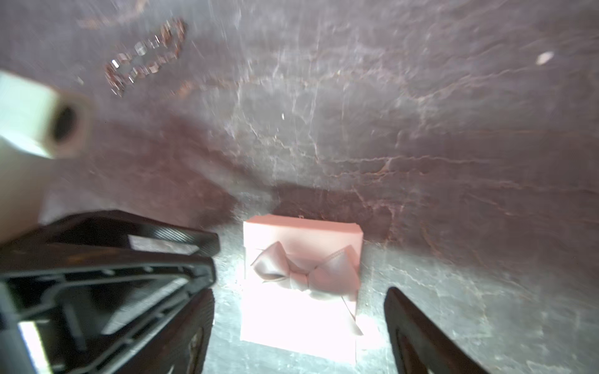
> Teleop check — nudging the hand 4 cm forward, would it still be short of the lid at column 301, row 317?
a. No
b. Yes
a. No
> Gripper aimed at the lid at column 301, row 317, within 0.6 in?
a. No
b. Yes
a. No
